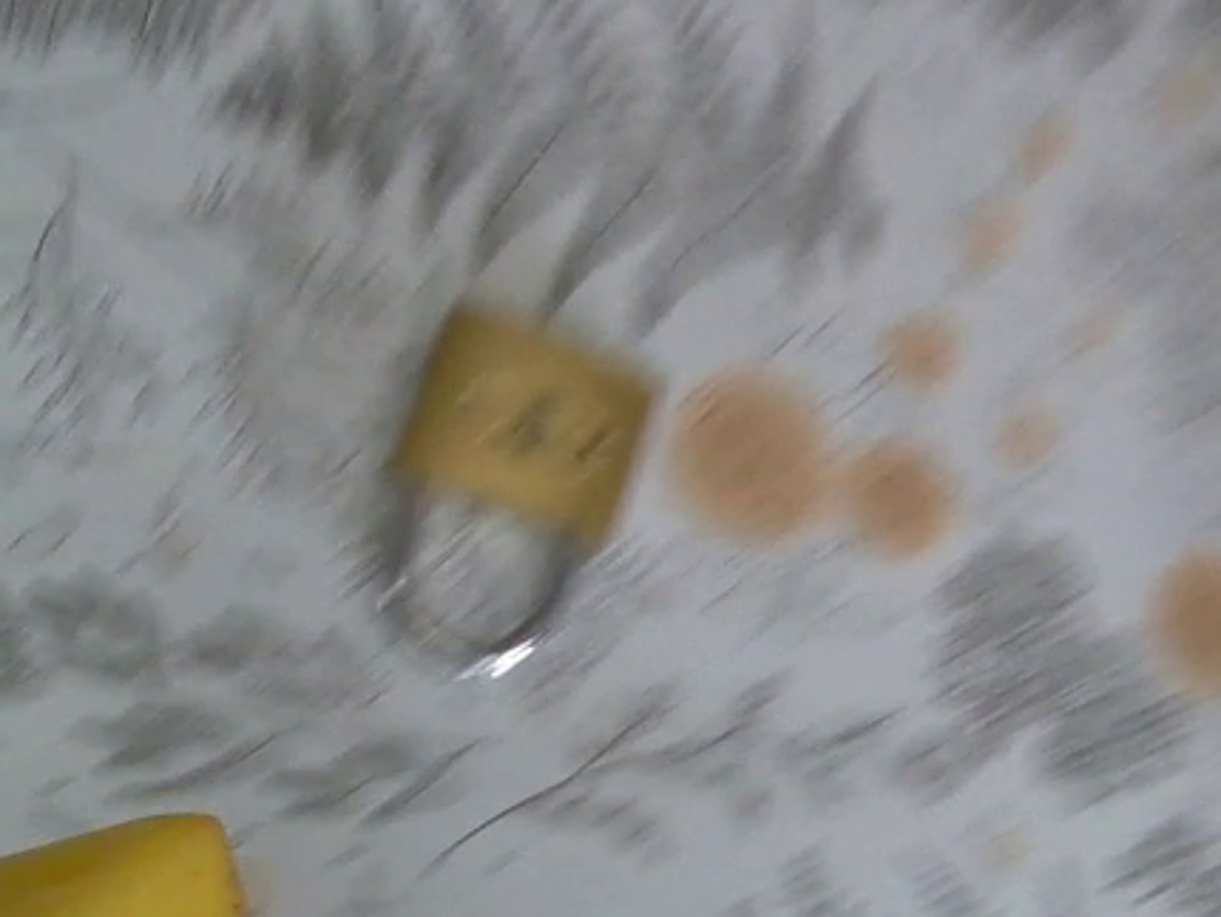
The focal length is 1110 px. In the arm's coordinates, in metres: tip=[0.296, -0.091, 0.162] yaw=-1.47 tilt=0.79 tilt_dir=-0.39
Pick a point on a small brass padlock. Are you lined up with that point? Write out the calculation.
Small brass padlock: at (512, 467)
Spot straight below the gripper: (444, 776)
Gap right in the picture ≈ 0.008 m
Gap up in the picture ≈ 0.060 m
Picture right, in the arm's axes = (cos(yaw), sin(yaw)) = (cos(-1.47), sin(-1.47)) = (0.101, -0.995)
Picture up, in the arm's axes = (-sin(yaw), cos(yaw)) = (0.995, 0.101)
Move = gap right · picture right + gap up · picture up = 0.008 · (0.101, -0.995) + 0.060 · (0.995, 0.101) = (0.061, -0.002) m
Goal = tip + move = (0.296, -0.091) + (0.061, -0.002) = (0.357, -0.093) m
Length of the move = √(0.061² + (-0.002)²) = 0.061 m
Lined up (within 0.02 m)? 0.061 ≥ 0.02, so no
